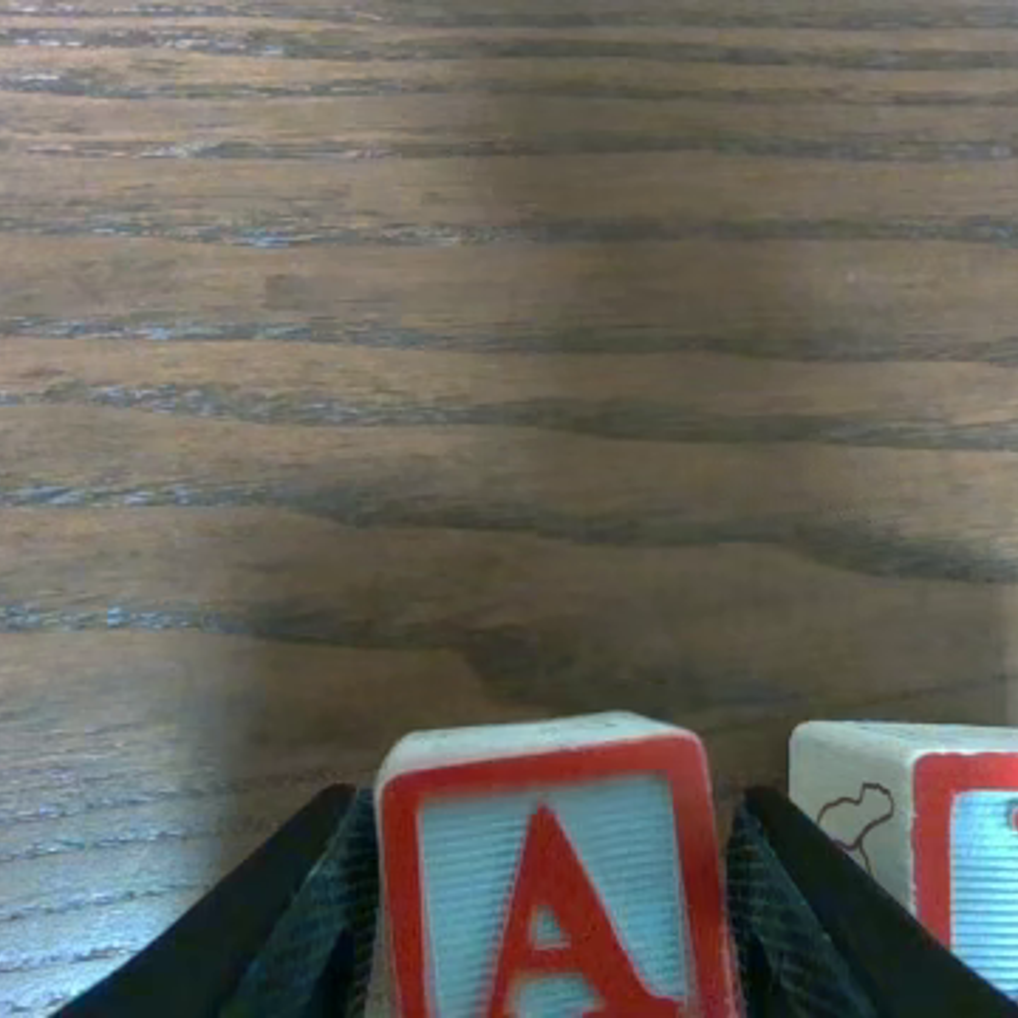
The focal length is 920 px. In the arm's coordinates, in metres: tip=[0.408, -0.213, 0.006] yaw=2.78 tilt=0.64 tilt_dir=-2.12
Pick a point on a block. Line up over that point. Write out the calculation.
Block: at (547, 818)
Where the gripper would land: (535, 836)
Offset right in the picture ≈ -0.001 m
Offset up in the picture ≈ 0.005 m
Picture right, in the arm's axes = (cos(yaw), sin(yaw)) = (cos(2.78), sin(2.78)) = (-0.935, 0.354)
Picture up, in the arm's axes = (-sin(yaw), cos(yaw)) = (-0.354, -0.935)
Move = offset right × picture right + offset up × picture up = -0.001 × (-0.935, 0.354) + 0.005 × (-0.354, -0.935) = (-0.001, -0.005) m
New position = tip + move = (0.408, -0.213) + (-0.001, -0.005) = (0.407, -0.218) m
Length of the move = √((-0.001)² + (-0.005)²) = 0.005 m
Already lined up (within 0.02 m)? 0.005 < 0.02, so yes
